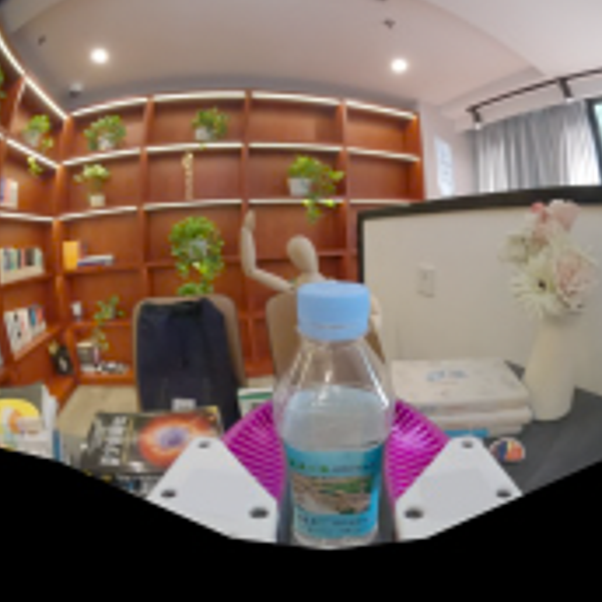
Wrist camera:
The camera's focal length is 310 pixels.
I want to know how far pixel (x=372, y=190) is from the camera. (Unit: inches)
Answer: 101.5 in
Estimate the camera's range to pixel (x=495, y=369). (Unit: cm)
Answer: 46.5 cm
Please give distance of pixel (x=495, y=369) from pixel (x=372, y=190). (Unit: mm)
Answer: 2412 mm
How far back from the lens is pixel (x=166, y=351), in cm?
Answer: 89.4 cm
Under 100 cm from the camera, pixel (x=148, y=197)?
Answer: no
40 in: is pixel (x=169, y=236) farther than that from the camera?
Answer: yes
